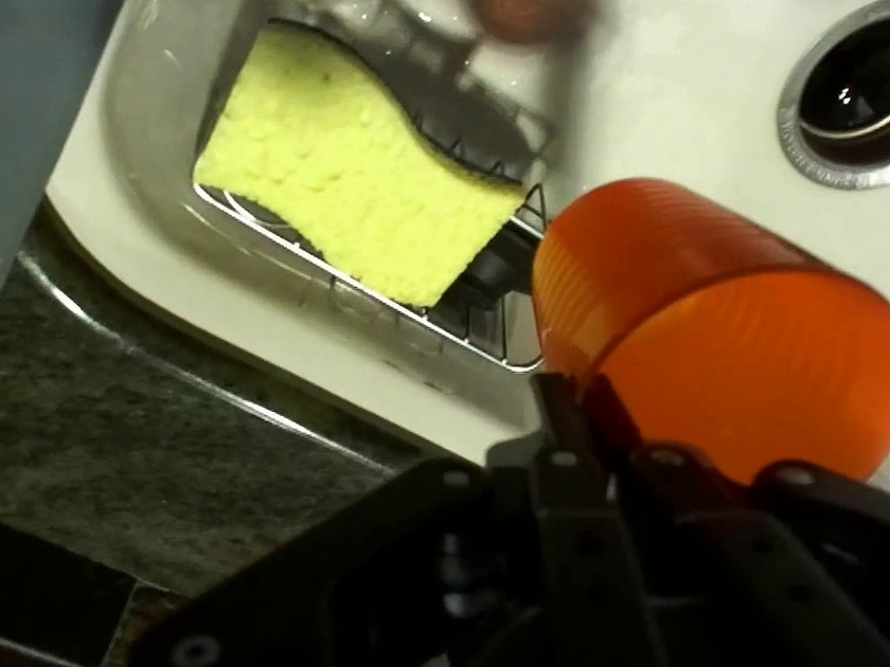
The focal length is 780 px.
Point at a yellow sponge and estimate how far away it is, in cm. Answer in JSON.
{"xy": [318, 150], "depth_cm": 29.3}
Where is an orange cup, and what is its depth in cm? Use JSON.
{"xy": [746, 346], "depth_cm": 19.6}
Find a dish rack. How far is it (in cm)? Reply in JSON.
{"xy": [177, 68], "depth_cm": 33.2}
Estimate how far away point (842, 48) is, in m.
0.429
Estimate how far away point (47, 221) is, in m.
0.276
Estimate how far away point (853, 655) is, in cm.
7.5
